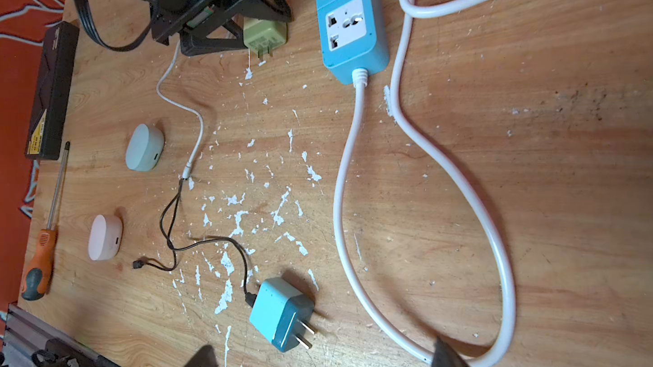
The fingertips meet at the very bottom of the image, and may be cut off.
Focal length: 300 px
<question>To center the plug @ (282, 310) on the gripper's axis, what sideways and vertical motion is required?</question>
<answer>37 mm left / 109 mm down</answer>
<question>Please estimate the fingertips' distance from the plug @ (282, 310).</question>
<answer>166 mm</answer>
